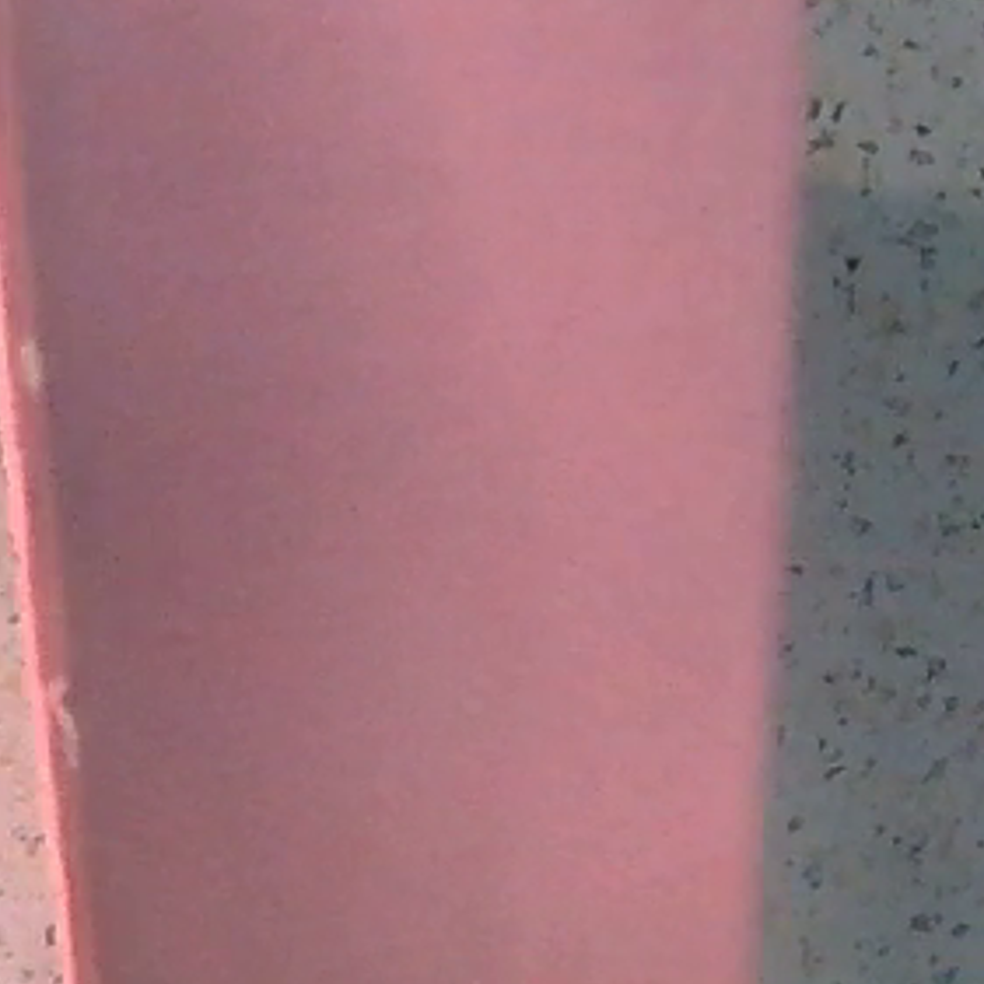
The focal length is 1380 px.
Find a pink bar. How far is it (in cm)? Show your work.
Pixel: (390, 190)
Edges: (33, 640), (772, 640)
Span in pixels = 772 - 33 = 739 px
Physical span ≈ 2.9 cm
Depth = focal length × physical span / span in pixels = 1380 × 2.9 / 739 = 5.4 cm
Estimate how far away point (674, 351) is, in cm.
5.2
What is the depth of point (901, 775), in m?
0.194
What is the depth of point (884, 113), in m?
0.173
